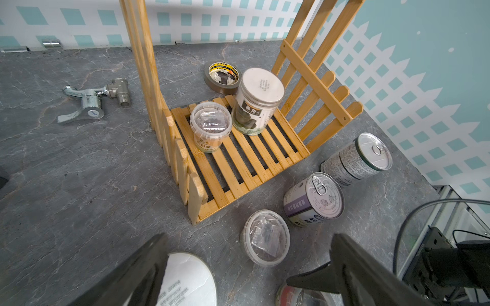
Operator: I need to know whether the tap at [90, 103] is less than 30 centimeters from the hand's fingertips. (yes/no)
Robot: No.
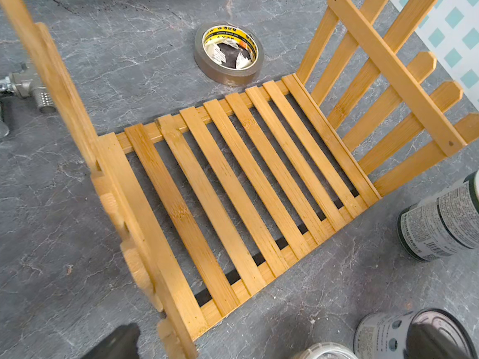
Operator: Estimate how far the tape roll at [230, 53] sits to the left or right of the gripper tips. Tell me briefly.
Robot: 5.8 centimeters left, roughly.
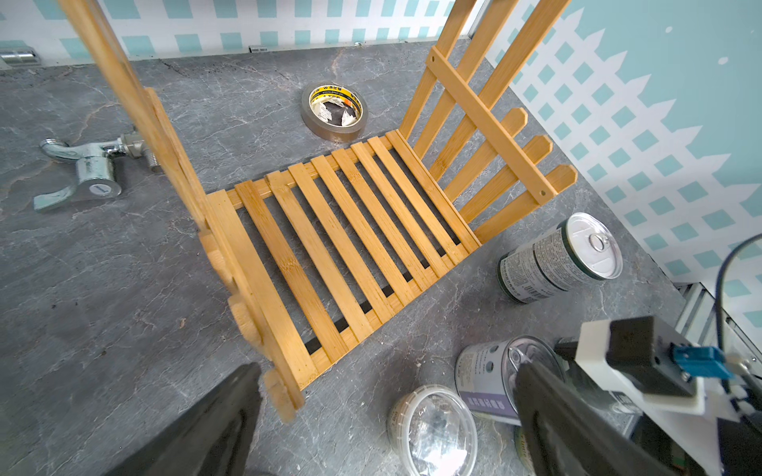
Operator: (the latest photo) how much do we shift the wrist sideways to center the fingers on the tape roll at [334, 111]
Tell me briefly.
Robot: Something like 7.9 centimeters left.
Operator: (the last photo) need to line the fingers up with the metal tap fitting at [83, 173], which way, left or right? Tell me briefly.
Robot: Left!
